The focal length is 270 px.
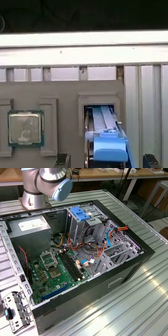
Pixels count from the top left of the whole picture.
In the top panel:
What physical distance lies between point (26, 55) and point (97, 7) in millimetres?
867

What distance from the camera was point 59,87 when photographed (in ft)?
0.947

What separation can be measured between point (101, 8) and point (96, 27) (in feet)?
0.273

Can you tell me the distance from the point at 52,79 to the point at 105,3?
881 millimetres

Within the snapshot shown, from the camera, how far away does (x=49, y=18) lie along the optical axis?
111.5cm

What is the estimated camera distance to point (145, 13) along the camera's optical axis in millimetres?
1100

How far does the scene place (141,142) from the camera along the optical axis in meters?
0.299

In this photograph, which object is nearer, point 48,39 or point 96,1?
point 48,39

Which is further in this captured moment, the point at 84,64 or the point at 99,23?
the point at 99,23

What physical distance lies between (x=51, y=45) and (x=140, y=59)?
0.097 metres

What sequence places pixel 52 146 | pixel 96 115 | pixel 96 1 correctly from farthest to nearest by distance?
pixel 96 1 > pixel 52 146 > pixel 96 115

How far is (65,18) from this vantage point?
1113mm

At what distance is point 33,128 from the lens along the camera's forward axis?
280 millimetres

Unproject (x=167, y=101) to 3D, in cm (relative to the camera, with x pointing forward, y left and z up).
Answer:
(29.4, -9.1, -1.9)

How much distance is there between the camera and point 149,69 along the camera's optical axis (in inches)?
11.45

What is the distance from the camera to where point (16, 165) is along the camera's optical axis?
0.972 feet

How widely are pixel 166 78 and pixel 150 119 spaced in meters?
0.048

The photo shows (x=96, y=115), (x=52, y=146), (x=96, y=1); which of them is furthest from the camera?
(x=96, y=1)

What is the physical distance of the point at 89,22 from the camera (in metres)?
1.110

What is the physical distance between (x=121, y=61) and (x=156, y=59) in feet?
0.122

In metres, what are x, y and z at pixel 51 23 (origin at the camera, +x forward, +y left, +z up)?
(1.116, 0.135, 0.253)

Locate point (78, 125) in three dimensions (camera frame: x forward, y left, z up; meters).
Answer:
(0.262, 0.005, -0.039)
